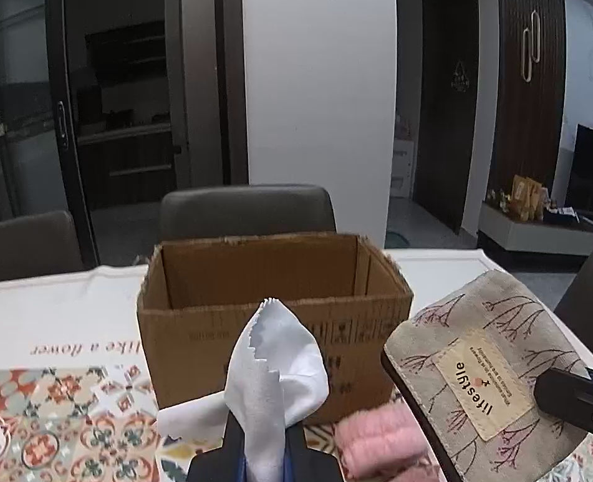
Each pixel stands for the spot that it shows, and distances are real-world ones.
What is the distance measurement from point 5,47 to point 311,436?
6.097 feet

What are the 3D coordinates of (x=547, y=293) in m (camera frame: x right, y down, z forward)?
(1.652, 0.247, 2.120)

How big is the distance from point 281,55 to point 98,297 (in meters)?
1.129

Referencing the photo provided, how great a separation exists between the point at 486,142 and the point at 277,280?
2.590 meters

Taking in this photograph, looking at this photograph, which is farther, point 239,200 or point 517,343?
point 239,200

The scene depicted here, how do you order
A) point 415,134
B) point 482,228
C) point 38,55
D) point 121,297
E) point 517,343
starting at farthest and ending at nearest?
point 415,134 → point 482,228 → point 38,55 → point 121,297 → point 517,343

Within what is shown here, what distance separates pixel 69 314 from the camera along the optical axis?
21.31 inches

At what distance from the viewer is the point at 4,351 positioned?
0.442m

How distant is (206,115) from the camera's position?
5.066ft

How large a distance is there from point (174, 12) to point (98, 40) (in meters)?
2.127

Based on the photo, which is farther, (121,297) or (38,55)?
(38,55)

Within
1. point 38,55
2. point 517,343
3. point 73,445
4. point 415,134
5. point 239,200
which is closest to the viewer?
point 517,343

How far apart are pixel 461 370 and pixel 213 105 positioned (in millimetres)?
1549

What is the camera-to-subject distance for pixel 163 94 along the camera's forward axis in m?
3.316

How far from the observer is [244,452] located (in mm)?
85

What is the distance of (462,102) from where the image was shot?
9.088 feet

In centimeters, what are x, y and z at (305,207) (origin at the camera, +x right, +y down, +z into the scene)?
(1.9, -7.1, 80.3)

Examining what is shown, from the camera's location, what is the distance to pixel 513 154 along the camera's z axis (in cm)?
241.6

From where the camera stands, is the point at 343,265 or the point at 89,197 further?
the point at 89,197

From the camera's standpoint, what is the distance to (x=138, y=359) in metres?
0.447

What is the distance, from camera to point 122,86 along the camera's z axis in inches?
126.52

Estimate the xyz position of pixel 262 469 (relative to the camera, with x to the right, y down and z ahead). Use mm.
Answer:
(-8, 58, 85)

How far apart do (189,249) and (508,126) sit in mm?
2646
